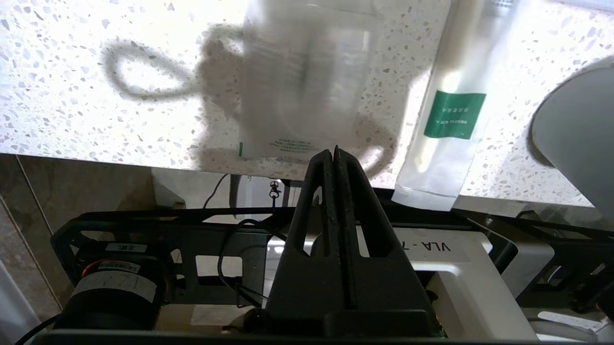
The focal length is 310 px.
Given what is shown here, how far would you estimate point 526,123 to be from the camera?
19.7cm

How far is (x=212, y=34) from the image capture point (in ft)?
0.512

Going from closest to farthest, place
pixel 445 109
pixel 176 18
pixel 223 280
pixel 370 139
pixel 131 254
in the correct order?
pixel 176 18, pixel 445 109, pixel 370 139, pixel 131 254, pixel 223 280

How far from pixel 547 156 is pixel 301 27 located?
170mm

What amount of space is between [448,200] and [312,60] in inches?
5.16

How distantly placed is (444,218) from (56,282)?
83.4cm

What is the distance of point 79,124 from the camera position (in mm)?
181

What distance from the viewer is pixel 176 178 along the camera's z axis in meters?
1.296

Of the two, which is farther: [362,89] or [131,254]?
[131,254]

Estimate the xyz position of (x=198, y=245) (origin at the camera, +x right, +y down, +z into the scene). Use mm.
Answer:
(-122, 79, 354)

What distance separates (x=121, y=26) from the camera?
0.151 meters

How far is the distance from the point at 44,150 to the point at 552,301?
65.2 centimetres

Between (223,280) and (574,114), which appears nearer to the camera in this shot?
(574,114)

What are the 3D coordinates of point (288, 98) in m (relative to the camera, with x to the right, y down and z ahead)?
(-0.011, -0.044, 0.177)

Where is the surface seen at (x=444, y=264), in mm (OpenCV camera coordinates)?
(154, 99, 348)

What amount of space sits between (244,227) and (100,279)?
0.152 meters

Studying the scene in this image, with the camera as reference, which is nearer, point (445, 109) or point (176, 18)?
point (176, 18)

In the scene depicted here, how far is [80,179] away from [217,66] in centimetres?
82.1

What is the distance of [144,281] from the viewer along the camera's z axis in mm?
330

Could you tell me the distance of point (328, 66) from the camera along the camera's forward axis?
16.8 centimetres

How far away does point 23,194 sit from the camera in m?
0.594

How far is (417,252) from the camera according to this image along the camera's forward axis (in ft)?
1.159

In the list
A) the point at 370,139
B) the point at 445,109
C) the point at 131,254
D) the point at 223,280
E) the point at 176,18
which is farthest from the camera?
the point at 223,280
